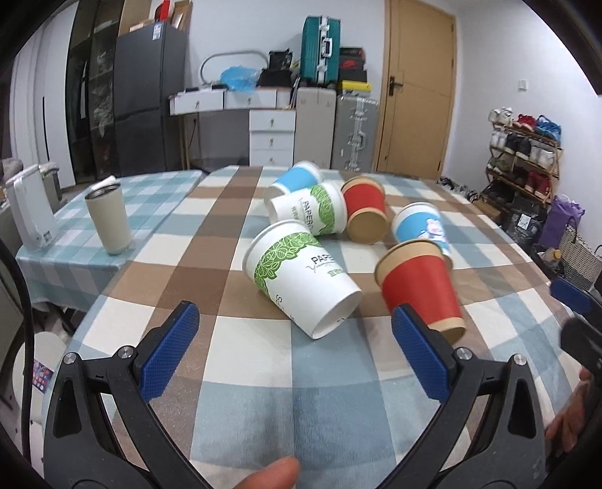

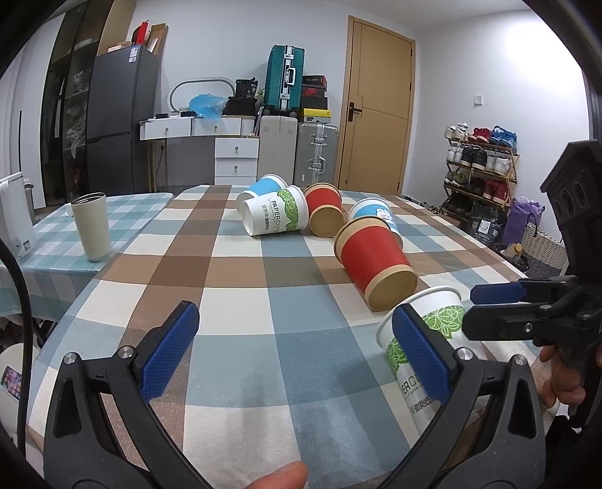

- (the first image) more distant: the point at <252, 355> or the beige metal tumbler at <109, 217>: beige metal tumbler at <109, 217>
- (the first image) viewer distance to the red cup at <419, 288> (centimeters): 18.7
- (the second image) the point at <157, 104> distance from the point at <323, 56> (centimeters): 255.9
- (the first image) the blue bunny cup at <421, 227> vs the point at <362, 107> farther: point at <362, 107>
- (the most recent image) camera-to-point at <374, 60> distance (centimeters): 275.9
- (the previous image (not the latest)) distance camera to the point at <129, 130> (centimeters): 196.8
